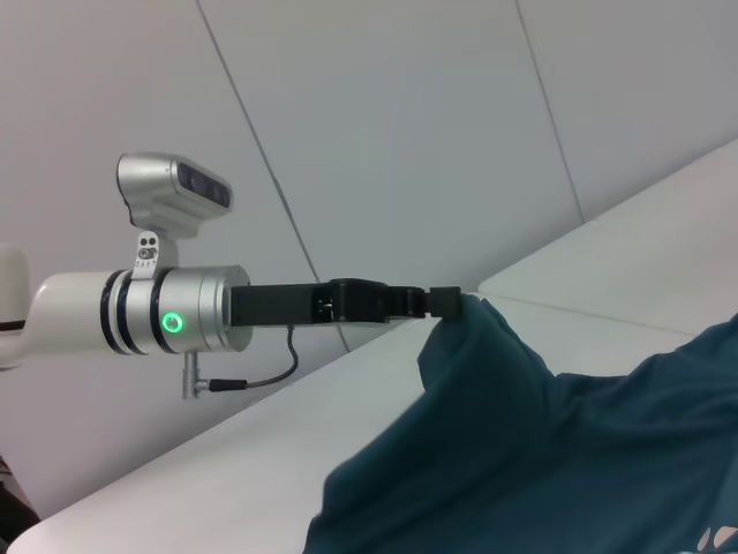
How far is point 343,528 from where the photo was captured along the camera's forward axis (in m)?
0.488

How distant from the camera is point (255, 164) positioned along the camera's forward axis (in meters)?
0.826

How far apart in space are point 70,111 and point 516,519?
0.604m

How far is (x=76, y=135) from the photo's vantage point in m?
0.749

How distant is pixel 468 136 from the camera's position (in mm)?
926

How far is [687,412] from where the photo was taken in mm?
478

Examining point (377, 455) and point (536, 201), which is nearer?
point (377, 455)

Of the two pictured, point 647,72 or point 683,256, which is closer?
point 683,256

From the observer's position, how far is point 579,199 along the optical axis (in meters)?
1.006

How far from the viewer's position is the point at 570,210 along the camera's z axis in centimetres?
100.3

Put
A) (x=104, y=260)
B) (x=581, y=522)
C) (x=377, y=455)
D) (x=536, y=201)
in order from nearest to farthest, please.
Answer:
(x=581, y=522) < (x=377, y=455) < (x=104, y=260) < (x=536, y=201)

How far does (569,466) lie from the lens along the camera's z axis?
1.543ft

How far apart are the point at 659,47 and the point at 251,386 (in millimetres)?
733

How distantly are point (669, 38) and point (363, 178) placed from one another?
1.636 ft

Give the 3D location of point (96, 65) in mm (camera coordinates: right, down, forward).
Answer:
(-294, -226, 744)

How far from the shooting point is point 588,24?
0.957 metres

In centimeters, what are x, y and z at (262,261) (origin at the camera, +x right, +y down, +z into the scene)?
(-13.8, -2.2, 85.1)

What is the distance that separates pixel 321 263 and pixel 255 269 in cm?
8.4

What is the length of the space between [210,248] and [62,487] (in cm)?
31.8

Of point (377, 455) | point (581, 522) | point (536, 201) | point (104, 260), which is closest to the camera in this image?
point (581, 522)

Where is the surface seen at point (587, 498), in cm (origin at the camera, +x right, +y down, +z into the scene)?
(13.2, 13.6, 44.0)

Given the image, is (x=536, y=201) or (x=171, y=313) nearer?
(x=171, y=313)

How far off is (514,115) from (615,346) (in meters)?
0.427
